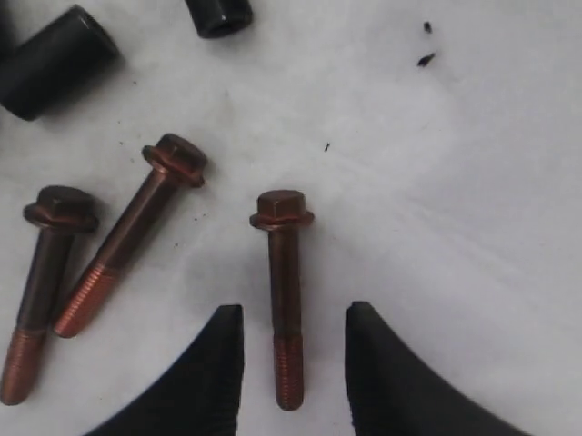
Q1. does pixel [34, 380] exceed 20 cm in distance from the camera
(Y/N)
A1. N

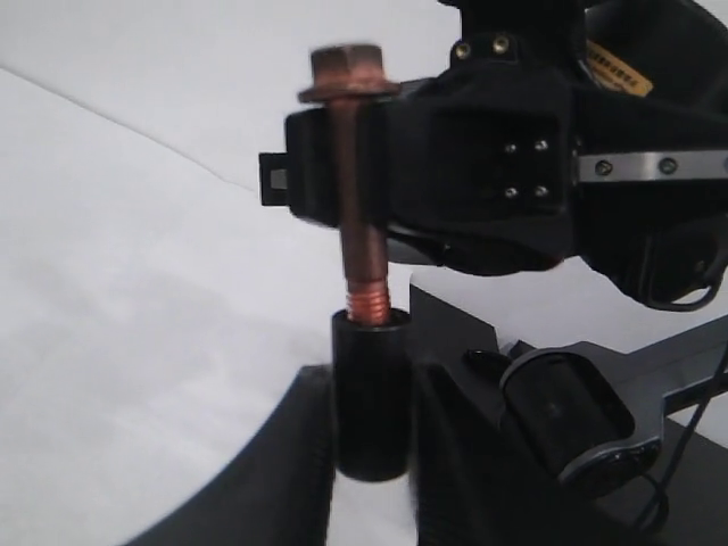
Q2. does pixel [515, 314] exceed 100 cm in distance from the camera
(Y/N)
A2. N

